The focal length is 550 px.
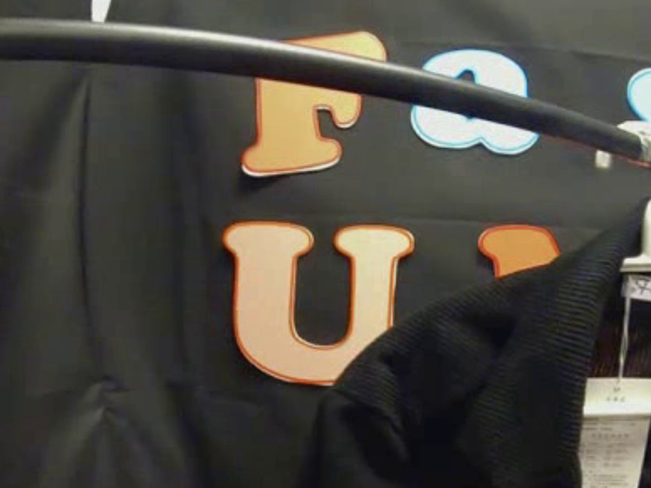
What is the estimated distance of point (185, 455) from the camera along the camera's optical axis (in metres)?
0.907

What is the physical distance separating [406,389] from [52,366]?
707 millimetres

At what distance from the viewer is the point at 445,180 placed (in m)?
0.909

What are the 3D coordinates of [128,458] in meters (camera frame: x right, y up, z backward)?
(-0.366, -0.440, -0.861)

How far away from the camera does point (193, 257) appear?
3.171 ft

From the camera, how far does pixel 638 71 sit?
935 millimetres

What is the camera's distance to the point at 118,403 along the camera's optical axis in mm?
881

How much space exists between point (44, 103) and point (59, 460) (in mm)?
705

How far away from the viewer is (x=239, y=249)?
92.4 cm

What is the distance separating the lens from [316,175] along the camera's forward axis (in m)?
0.944

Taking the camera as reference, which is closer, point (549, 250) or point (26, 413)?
point (26, 413)

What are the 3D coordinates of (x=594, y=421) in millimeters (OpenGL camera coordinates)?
(162, -119, -276)

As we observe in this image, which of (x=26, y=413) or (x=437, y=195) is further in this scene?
(x=437, y=195)

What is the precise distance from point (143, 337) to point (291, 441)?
343 mm

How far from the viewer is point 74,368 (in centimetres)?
83.7

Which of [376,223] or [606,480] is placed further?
[376,223]

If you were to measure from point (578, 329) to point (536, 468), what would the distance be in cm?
8.9
